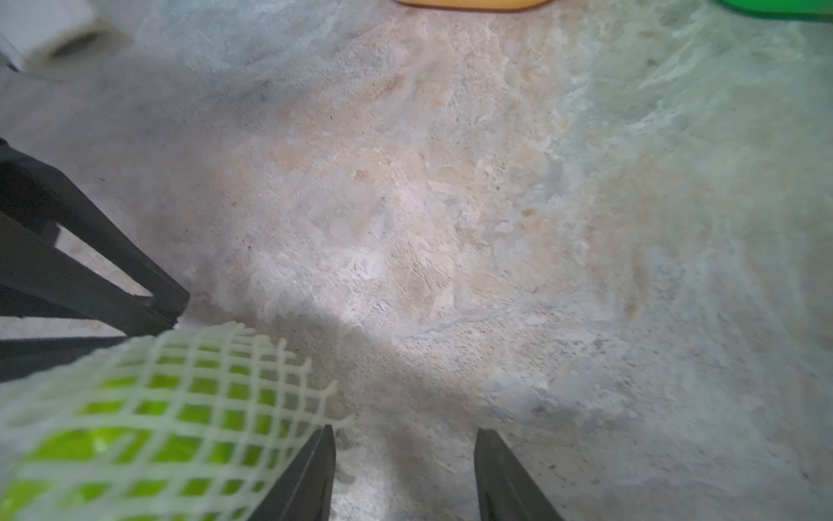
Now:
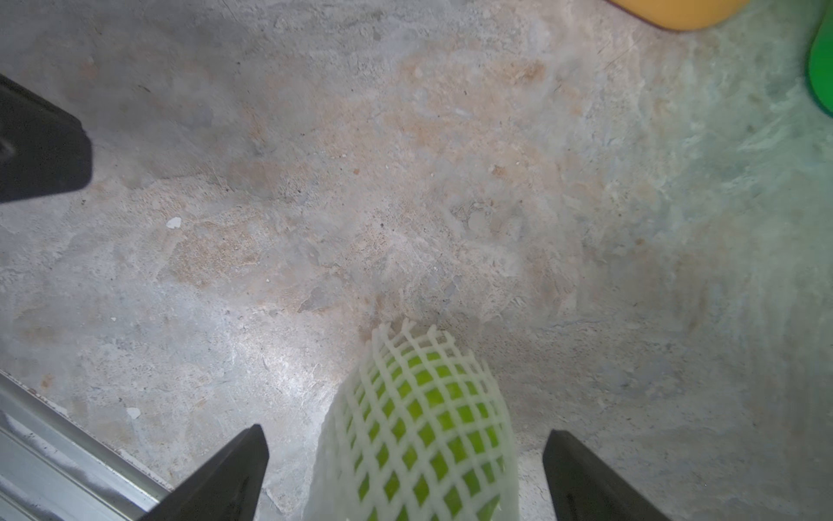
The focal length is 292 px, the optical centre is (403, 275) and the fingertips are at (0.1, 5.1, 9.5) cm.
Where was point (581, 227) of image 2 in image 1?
[452, 210]
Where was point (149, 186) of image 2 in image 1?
[84, 249]
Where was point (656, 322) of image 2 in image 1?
[570, 311]
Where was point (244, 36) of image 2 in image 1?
[171, 126]
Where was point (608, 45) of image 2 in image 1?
[465, 41]
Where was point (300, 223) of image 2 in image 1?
[182, 258]
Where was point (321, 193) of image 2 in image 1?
[203, 229]
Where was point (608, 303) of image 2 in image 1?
[497, 294]
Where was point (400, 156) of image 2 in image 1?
[271, 183]
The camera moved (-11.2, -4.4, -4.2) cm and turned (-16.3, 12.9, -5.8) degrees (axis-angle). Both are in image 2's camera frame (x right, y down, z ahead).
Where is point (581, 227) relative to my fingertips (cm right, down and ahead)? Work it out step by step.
Match in image 1: (452, 210)
Lens distortion: small
With the camera's turn undone = (452, 210) rotated by (16.3, -12.9, 5.8) degrees = (399, 118)
Disparity in x = 399 - 581 = -182 px
Pixels from centre = 399 - 403 = -4 px
Depth = (focal length · move right - pixels from centre · move ahead) / disparity = (292 · (-11.2) - (-4) · (-4.2)) / (-182) = (-3270.4 - 16.8) / (-182) = -3287.2 / (-182) = 18.1 cm
Right of the camera ≈ 11.0 cm
Down from the camera ≈ -2.8 cm
Offset = (right, down, depth) - fingertips = (11.0, -2.8, 18.1) - (0.1, 5.1, 9.5) = (10.9, -7.9, 8.6) cm
Would closing now pinch that exact spot? no
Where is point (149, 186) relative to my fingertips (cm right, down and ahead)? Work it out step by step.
Match in image 1: (84, 249)
Lens distortion: small
With the camera's turn undone = (84, 249) rotated by (16.3, -12.9, 5.8) degrees = (-155, 76)
Disparity in x = -155 - 149 = -304 px
Pixels from centre = -155 - 403 = -558 px
Depth = (focal length · move right - pixels from centre · move ahead) / disparity = (292 · (-11.2) - (-558) · (-4.2)) / (-304) = (-3270.4 - 2343.6) / (-304) = -5614 / (-304) = 18.5 cm
Right of the camera ≈ -16.1 cm
Down from the camera ≈ -5.4 cm
Offset = (right, down, depth) - fingertips = (-16.1, -5.4, 18.5) - (0.1, 5.1, 9.5) = (-16.2, -10.5, 9.0) cm
Would closing now pinch that exact spot? no
